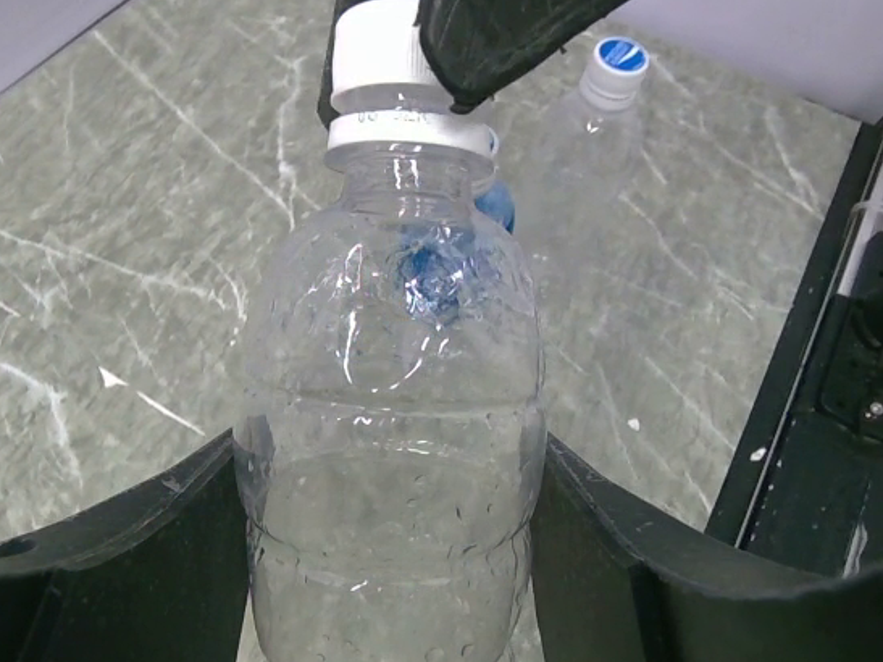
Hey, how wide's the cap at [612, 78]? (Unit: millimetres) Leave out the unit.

29

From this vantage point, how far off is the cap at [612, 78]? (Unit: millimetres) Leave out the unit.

324

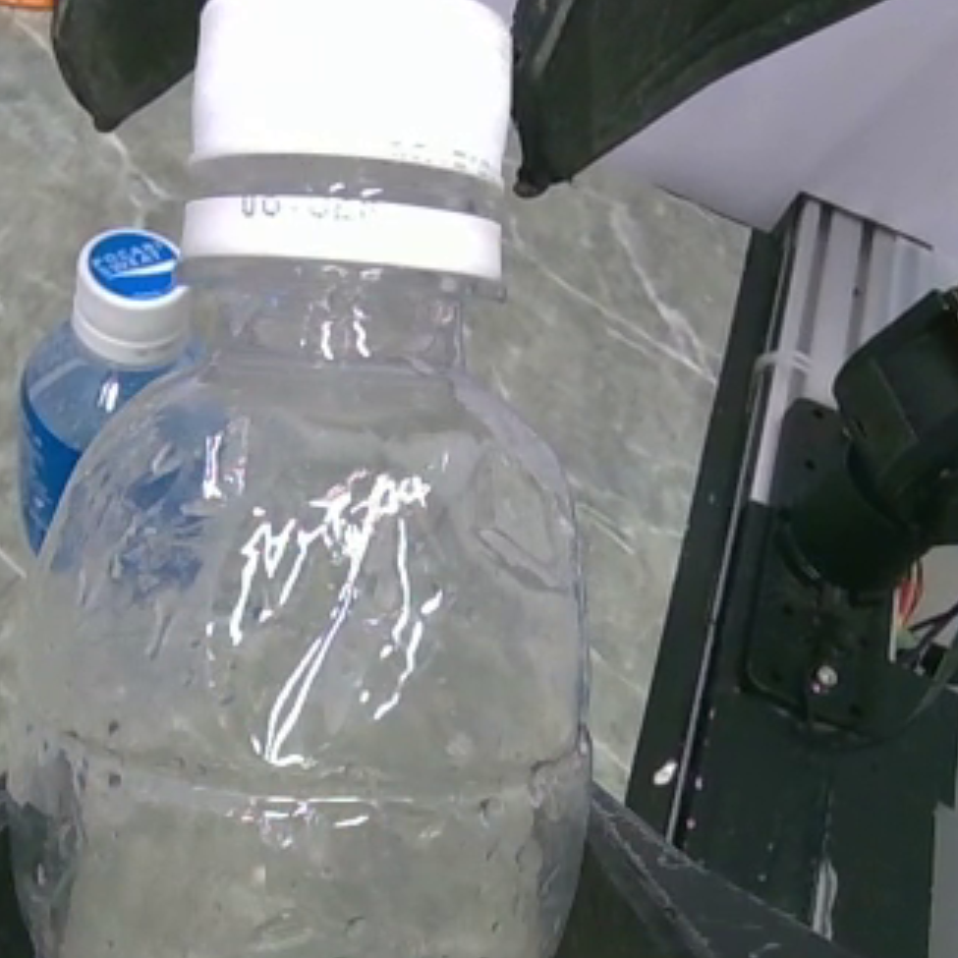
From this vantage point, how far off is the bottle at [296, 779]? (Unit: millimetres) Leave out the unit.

105

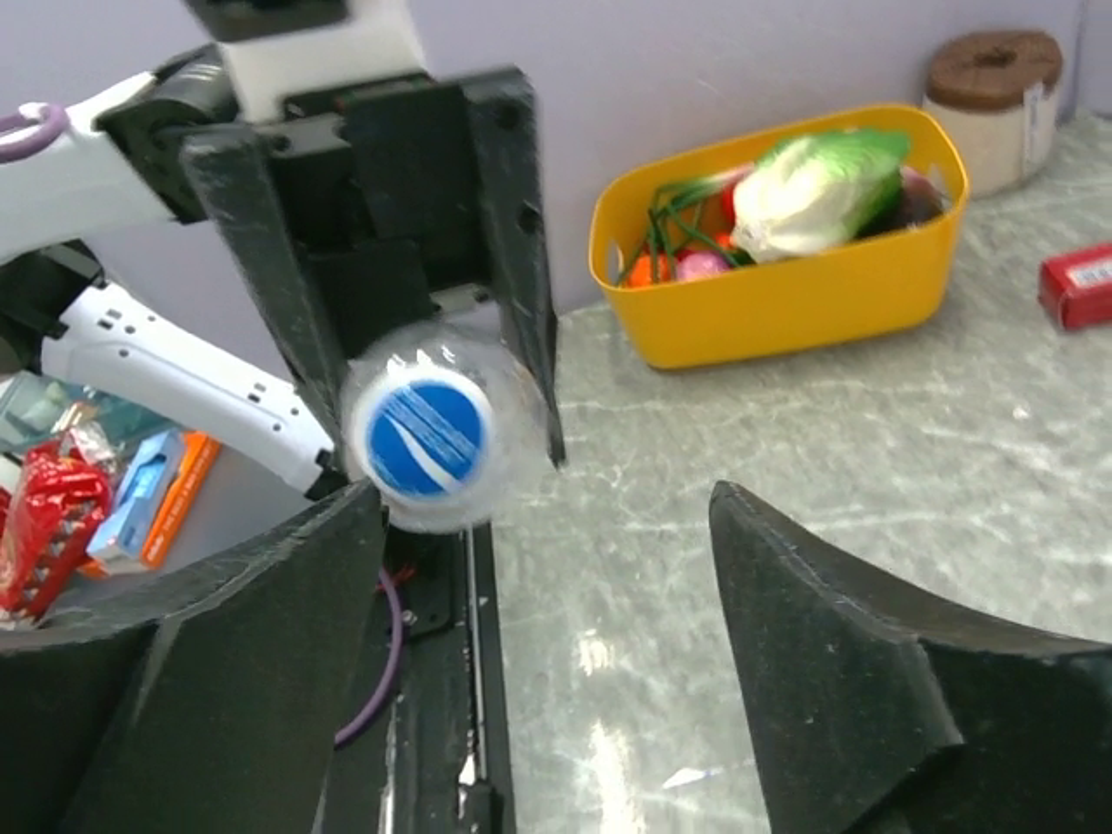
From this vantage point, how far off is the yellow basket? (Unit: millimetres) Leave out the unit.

547

